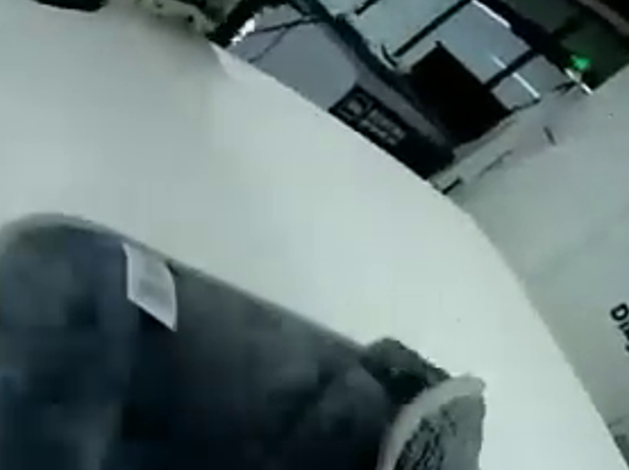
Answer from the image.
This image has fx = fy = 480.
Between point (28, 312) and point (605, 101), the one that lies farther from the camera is point (605, 101).
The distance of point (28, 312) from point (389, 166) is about 736 mm.
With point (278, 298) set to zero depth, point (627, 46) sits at 2717 mm.
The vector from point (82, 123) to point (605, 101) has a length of 2957 mm.
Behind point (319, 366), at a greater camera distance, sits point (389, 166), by 583 mm.
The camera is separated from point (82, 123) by 282 mm.
